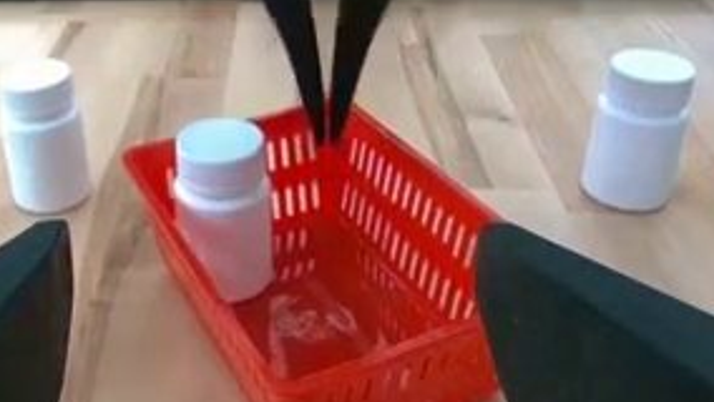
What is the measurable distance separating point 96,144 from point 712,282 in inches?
12.29

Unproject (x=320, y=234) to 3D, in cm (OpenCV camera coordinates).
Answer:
(-1.9, 1.5, 38.7)

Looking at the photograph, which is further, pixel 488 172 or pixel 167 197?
pixel 488 172

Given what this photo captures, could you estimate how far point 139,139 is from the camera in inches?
18.02

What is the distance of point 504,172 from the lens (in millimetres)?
447

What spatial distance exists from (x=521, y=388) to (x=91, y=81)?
46.8 centimetres

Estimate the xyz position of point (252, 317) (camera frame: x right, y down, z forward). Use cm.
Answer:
(-4.4, 4.8, 34.1)

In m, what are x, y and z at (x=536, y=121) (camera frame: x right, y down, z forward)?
(0.100, -0.047, 0.492)

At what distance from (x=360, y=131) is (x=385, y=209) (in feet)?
0.122

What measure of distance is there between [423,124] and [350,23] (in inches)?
7.63

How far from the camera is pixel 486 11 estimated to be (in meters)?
0.630

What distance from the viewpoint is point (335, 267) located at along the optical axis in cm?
37.1

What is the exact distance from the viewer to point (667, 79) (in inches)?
15.24

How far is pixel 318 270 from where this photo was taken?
0.368 m

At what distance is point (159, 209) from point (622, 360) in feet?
0.807

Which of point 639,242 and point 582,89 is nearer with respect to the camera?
point 639,242

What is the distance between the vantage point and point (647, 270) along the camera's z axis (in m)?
0.387

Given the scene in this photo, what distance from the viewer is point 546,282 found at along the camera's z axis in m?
0.095

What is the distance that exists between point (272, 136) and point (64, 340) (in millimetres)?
278

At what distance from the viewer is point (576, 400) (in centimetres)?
9.1

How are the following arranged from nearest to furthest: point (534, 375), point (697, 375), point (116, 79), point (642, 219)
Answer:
point (697, 375) < point (534, 375) < point (642, 219) < point (116, 79)

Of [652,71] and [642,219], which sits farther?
[642,219]

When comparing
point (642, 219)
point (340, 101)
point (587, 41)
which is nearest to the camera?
point (340, 101)
